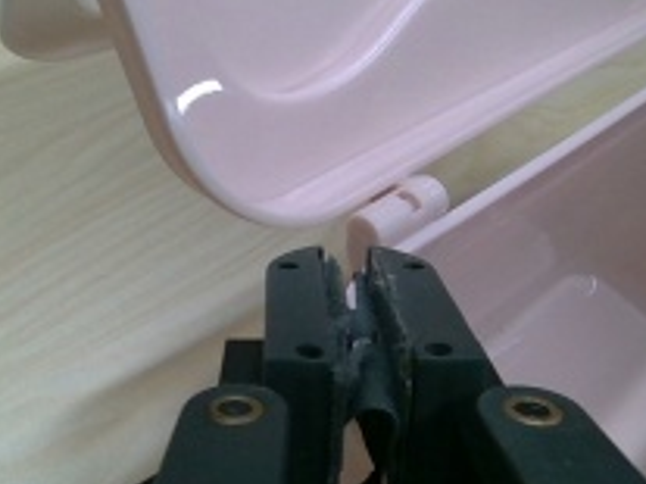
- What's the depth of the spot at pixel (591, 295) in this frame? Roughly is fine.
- 30 cm
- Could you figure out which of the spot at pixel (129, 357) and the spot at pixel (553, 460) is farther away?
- The spot at pixel (129, 357)
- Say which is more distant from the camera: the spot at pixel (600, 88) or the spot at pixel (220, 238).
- The spot at pixel (600, 88)
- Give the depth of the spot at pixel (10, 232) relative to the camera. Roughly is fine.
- 26 cm
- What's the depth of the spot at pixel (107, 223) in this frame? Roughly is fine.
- 27 cm
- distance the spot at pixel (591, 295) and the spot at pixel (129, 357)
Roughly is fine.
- 20 cm
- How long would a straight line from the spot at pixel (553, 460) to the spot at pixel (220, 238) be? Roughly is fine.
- 23 cm
